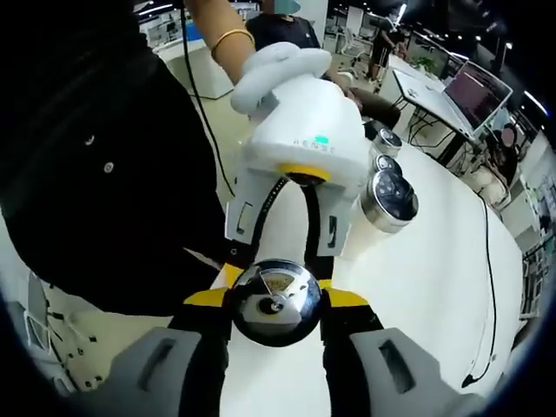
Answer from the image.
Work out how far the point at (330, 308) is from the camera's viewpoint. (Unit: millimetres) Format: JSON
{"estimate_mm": 82}
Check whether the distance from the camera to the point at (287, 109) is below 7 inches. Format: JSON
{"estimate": true}
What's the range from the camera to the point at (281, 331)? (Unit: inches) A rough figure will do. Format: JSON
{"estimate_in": 3}
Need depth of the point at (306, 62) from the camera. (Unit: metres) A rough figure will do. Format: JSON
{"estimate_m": 0.07}
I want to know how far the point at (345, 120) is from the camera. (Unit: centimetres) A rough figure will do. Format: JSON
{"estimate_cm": 8}
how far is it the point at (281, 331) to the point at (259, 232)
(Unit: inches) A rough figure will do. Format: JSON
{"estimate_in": 3}
